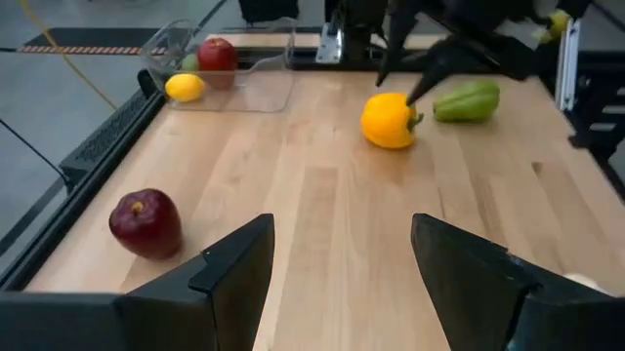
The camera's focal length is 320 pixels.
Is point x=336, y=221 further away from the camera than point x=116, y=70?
No.
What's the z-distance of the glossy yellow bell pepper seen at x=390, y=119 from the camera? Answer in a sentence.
The z-distance from the camera to the glossy yellow bell pepper seen at x=390, y=119 is 451mm.
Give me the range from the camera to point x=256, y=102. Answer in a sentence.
The scene depth at point x=256, y=102 is 572mm.
